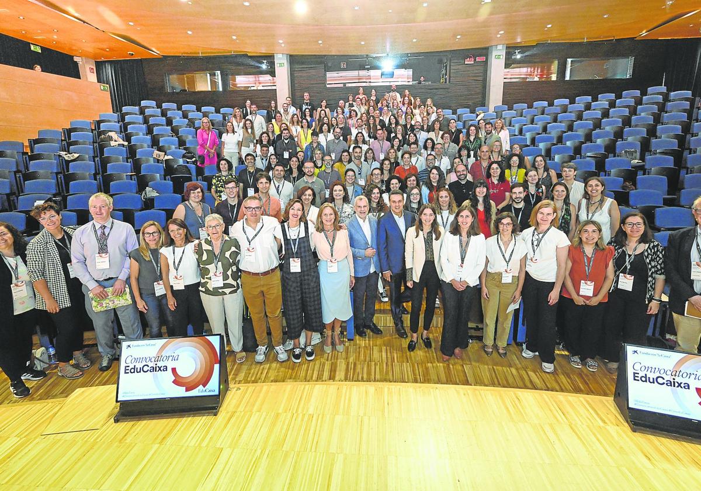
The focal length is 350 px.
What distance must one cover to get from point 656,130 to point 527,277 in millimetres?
7170

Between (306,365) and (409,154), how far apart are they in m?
3.22

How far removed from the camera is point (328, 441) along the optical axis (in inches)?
74.5

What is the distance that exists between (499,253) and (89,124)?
32.2 ft

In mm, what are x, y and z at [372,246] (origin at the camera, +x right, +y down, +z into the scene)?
(215, 8, 3340)

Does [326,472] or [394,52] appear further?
[394,52]

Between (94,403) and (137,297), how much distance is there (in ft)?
2.96

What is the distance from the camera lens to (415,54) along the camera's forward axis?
1274 cm

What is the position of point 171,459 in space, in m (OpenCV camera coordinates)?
(-0.90, 1.08, 1.76)

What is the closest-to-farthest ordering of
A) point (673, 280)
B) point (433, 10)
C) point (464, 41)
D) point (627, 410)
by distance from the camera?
point (627, 410) < point (673, 280) < point (433, 10) < point (464, 41)

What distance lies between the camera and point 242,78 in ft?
44.0

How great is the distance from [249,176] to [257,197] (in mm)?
1895

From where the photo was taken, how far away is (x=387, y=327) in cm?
371

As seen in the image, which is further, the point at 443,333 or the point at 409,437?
the point at 443,333

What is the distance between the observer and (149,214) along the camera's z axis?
4.52 m

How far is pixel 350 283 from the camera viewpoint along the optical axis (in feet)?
10.5

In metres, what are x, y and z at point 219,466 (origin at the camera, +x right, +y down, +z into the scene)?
(-0.64, 1.07, 1.70)

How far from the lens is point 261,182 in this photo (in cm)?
370

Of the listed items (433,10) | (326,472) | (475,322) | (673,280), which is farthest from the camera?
(433,10)

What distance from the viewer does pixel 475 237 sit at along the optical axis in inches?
115

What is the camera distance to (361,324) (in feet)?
11.6

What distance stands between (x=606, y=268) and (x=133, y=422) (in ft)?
11.6

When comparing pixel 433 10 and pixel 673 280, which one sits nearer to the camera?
pixel 673 280
